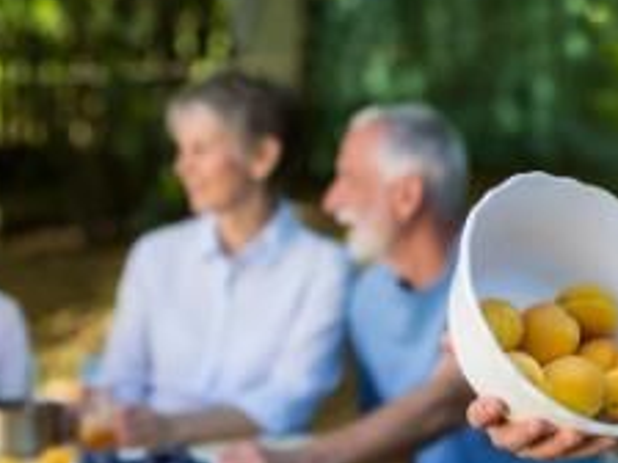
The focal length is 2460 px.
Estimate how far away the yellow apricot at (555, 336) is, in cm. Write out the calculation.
Edges: (544, 301), (544, 364)
Real size ≈ 6.3 cm
Size in pixels = 364 − 301 = 63 px
Depth = focal length × real size ÷ size in pixels = 2460 × 6.3 ÷ 63 = 246.0 cm
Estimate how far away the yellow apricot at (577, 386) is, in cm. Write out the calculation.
Edges: (576, 355), (576, 413)
Real size ≈ 5.6 cm
Size in pixels = 413 − 355 = 58 px
Depth = focal length × real size ÷ size in pixels = 2460 × 5.6 ÷ 58 = 237.5 cm
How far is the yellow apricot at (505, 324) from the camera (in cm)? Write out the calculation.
Edges: (489, 297), (518, 348)
Real size ≈ 5.7 cm
Size in pixels = √((518 − 489)² + (348 − 297)²) = 59 px
Depth = focal length × real size ÷ size in pixels = 2460 × 5.7 ÷ 59 = 237.7 cm
